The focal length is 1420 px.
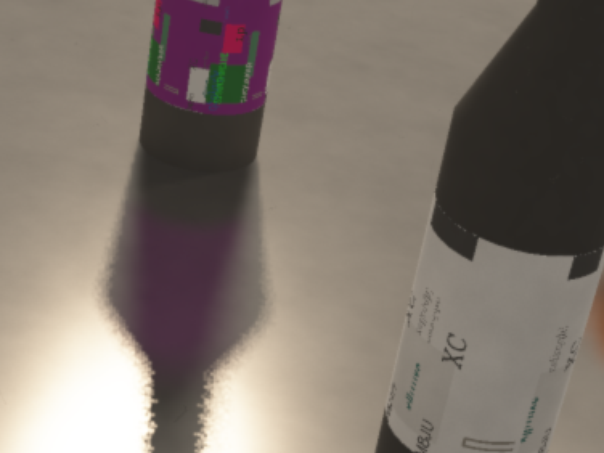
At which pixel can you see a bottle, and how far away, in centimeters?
[518, 233], 54.8 centimeters

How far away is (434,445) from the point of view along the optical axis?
0.603 m

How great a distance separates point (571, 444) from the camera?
27.67 inches

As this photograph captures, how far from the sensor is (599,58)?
0.533 metres

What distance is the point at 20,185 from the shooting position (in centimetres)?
84.5

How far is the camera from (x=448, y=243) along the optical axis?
0.569m

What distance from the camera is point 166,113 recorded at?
88.5 centimetres

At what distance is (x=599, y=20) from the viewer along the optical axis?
529 millimetres
